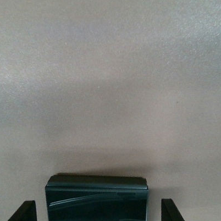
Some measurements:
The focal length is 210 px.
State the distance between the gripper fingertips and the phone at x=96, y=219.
1.6 centimeters
